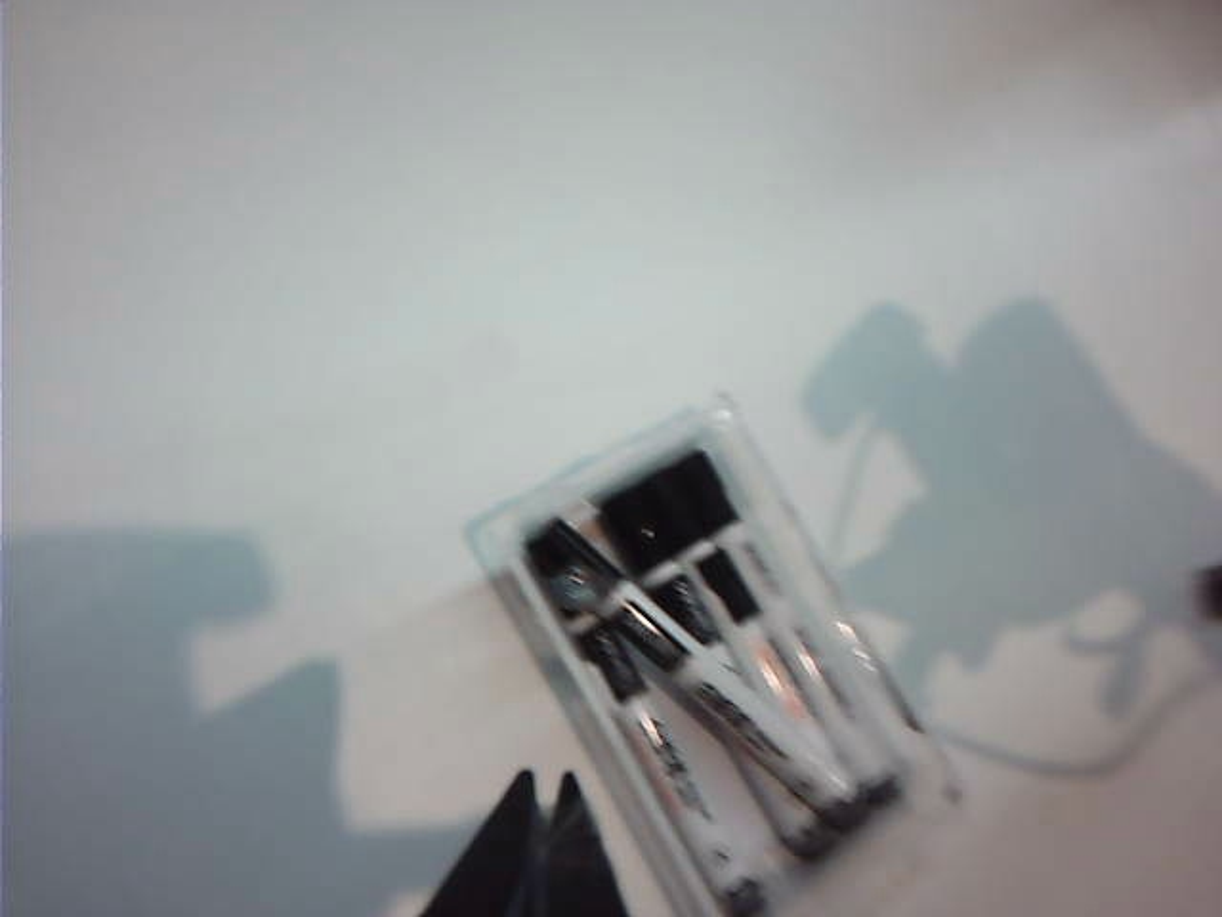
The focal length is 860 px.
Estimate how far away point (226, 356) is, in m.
0.29
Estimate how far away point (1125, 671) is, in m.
0.37
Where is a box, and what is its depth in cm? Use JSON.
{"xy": [501, 541], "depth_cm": 30.6}
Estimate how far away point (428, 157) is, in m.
0.34
